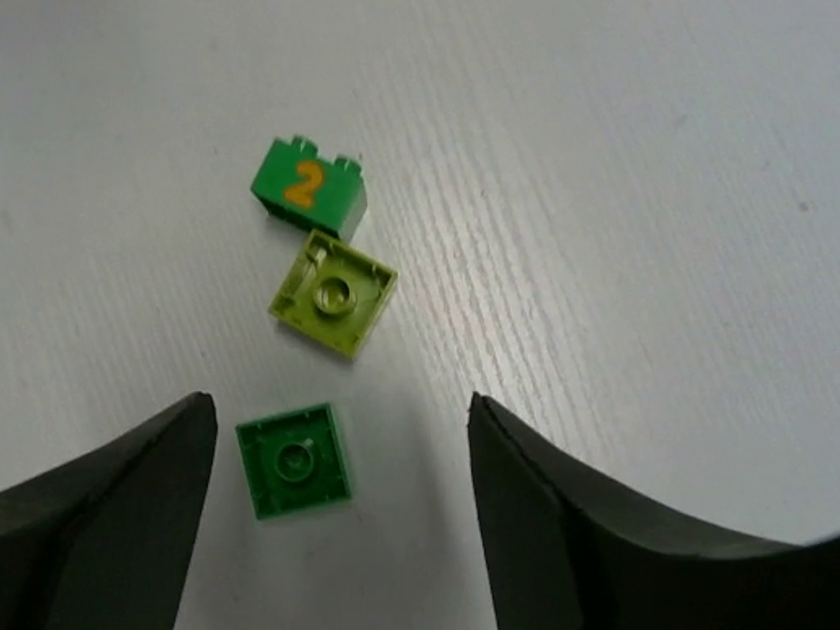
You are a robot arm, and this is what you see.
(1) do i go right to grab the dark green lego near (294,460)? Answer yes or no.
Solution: No.
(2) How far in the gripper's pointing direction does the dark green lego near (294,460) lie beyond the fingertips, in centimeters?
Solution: Approx. 2.0 centimeters.
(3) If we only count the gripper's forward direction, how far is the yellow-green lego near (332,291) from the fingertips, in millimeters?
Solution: Approx. 68 millimeters.
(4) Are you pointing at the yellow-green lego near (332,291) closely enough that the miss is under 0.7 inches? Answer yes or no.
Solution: No.
